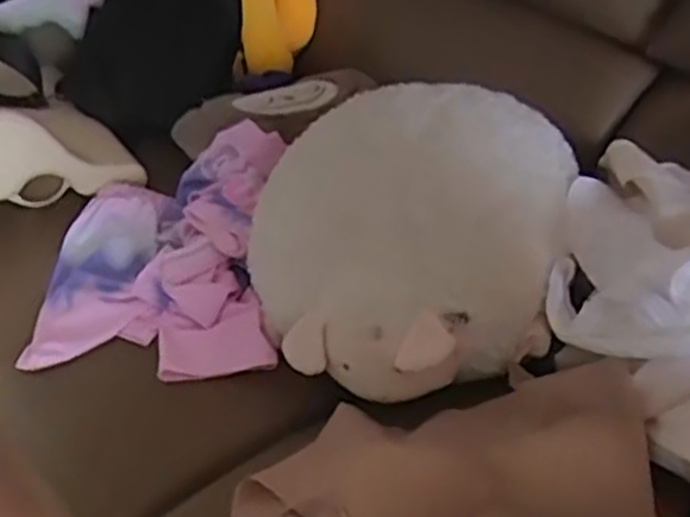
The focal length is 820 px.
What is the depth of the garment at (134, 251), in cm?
88.9
